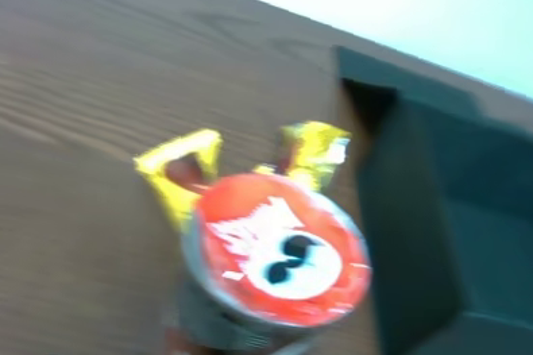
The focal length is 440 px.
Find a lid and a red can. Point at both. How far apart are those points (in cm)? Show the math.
Lid: pixel (284, 247), depth ≈ 16.3 cm
Red can: pixel (274, 281), depth ≈ 15.1 cm
Gap across the image ≈ 1.2 cm
Depth gap = 16.3 - 15.1 = 1.2 cm
Distance = √(gap across the image² + depth gap²) = √(1.2² + 1.2²) = 1.7 cm
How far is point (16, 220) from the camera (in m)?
0.25
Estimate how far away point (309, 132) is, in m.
0.33
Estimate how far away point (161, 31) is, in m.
0.43
